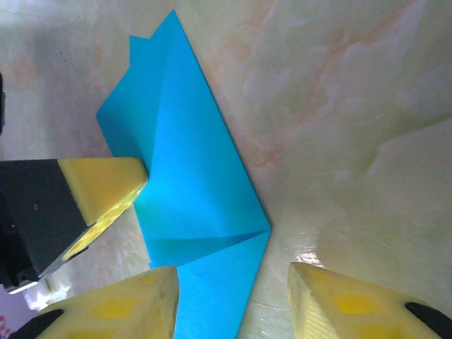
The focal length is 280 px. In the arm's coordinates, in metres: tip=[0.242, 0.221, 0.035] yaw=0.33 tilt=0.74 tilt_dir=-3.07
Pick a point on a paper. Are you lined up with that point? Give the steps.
Paper: pixel (205, 225)
Going straight down, the gripper lands at: (273, 247)
Error right in the picture ≈ -0.037 m
Error up in the picture ≈ -0.001 m
Picture right, in the arm's axes = (cos(yaw), sin(yaw)) = (cos(0.33), sin(0.33)) = (0.946, 0.324)
Picture up, in the arm's axes = (-sin(yaw), cos(yaw)) = (-0.324, 0.946)
Move = error right × picture right + error up × picture up = -0.037 × (0.946, 0.324) + (-0.001) × (-0.324, 0.946) = (-0.035, -0.013) m
Goal = tip + move = (0.242, 0.221) + (-0.035, -0.013) = (0.207, 0.208) m
Length of the move = √((-0.035)² + (-0.013)²) = 0.037 m
Lined up (within 0.02 m)? 0.037 ≥ 0.02, so no
